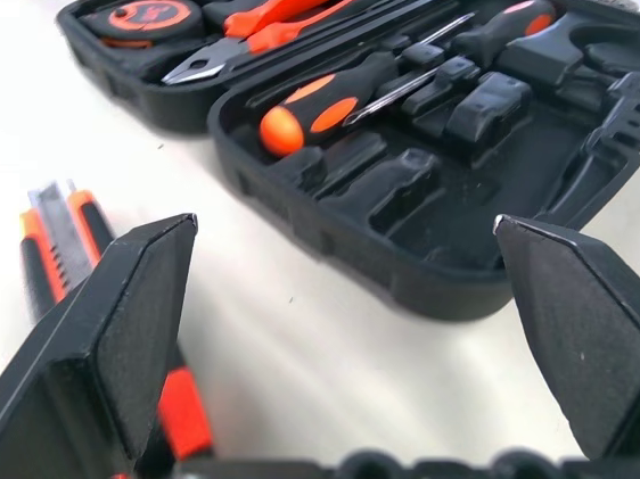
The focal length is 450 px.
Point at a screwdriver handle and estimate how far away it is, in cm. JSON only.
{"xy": [312, 114], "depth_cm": 19.5}
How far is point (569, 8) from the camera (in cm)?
26.9
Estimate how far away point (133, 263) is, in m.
0.072
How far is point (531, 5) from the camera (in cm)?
26.7
